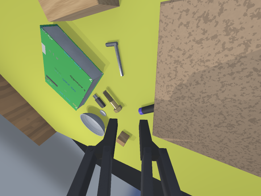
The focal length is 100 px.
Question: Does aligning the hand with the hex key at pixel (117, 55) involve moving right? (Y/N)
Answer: N.

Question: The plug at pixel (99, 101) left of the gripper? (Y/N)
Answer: Y.

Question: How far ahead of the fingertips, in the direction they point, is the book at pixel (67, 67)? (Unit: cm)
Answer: 12.0 cm.

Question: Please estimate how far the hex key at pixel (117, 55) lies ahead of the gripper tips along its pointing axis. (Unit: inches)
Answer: 3.7 in.

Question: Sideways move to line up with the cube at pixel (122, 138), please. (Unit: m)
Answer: 0.022 m to the left.

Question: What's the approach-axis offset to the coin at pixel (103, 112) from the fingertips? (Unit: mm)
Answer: 126 mm.

